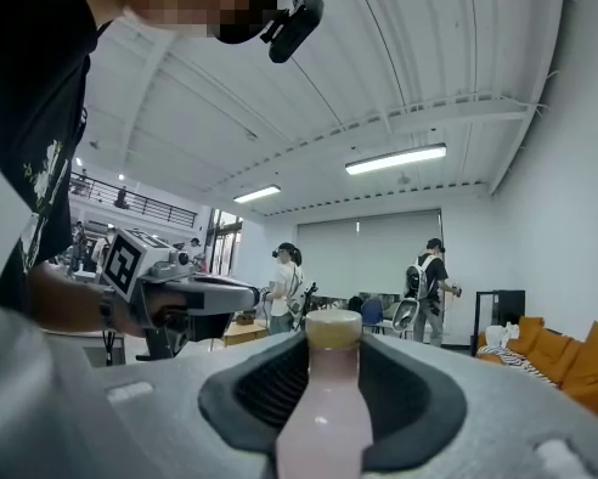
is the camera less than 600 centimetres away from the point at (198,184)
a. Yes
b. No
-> a
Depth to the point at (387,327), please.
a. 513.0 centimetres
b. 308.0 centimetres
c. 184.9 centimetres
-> b
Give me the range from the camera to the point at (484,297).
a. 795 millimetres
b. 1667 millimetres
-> b
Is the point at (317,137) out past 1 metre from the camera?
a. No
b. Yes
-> b
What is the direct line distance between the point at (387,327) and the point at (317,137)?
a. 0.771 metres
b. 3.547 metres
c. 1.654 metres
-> b
